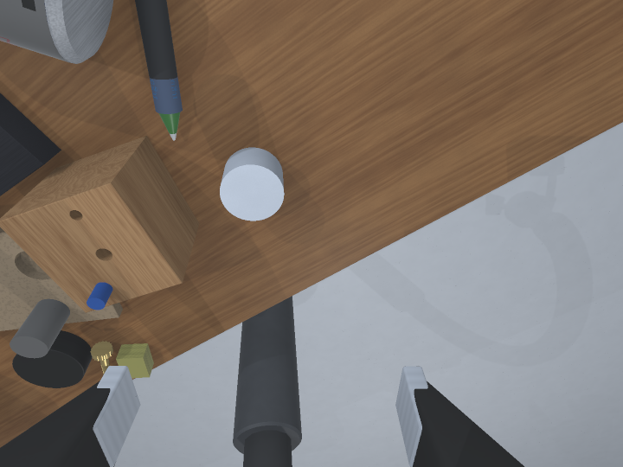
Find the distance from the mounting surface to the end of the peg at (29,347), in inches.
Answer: 1.6
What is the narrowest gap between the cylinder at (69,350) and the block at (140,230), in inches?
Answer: 4.9
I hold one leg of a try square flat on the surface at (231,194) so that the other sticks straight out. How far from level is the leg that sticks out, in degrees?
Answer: 90
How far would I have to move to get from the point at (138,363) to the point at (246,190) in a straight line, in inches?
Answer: 9.3
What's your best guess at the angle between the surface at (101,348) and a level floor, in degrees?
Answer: 90
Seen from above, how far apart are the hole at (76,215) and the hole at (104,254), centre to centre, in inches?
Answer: 1.2
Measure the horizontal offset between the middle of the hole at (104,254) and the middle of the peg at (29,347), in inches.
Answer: 5.7
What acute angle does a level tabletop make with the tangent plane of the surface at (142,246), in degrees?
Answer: 0
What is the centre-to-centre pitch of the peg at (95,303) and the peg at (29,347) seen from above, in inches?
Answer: 4.7
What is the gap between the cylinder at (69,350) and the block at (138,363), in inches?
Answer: 1.2
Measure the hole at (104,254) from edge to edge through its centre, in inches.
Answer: 0.4
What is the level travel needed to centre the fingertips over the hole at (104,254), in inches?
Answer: 4.7
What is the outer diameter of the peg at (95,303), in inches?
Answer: 0.4
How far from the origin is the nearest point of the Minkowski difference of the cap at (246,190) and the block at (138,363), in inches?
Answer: 8.0
